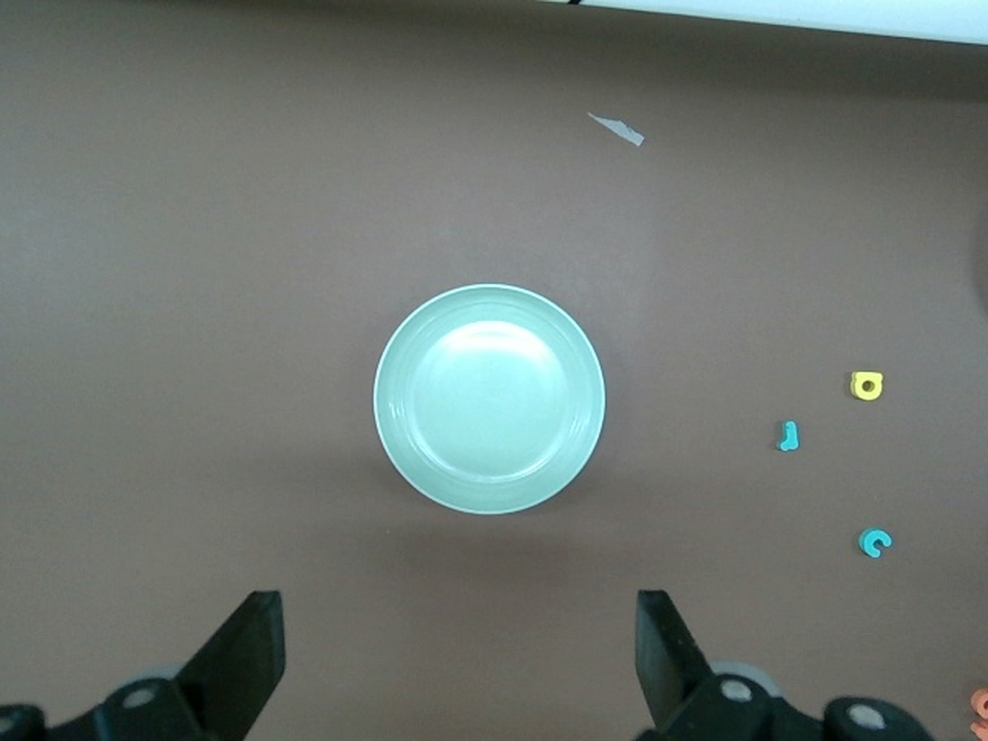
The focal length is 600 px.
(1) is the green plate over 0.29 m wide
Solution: no
